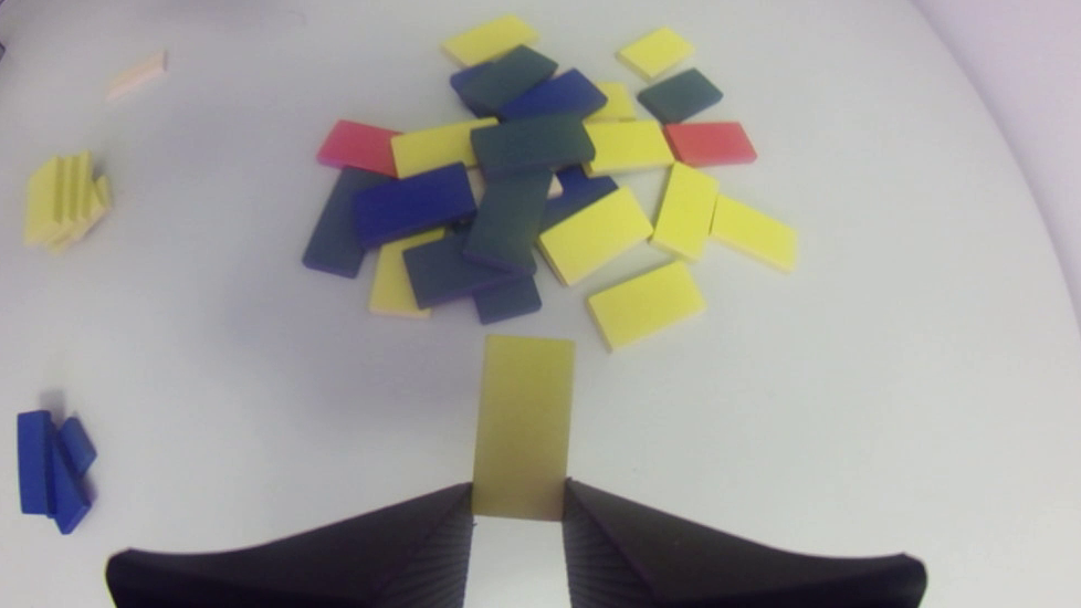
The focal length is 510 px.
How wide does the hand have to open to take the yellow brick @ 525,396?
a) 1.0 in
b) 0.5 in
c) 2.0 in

a

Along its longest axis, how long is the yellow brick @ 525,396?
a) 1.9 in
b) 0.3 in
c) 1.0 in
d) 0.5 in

a

